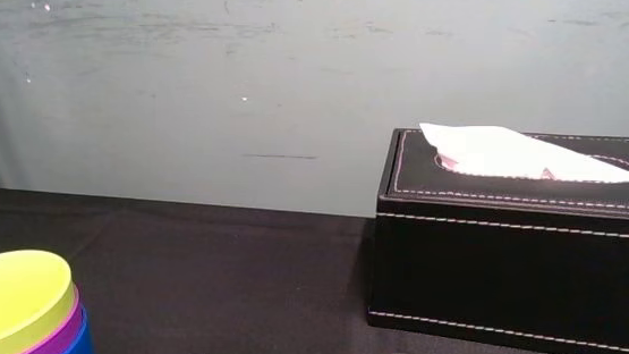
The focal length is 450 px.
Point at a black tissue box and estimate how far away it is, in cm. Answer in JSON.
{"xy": [513, 262], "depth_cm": 24.5}
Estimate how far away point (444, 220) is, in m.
0.244
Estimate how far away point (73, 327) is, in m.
0.180
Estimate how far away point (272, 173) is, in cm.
72.0
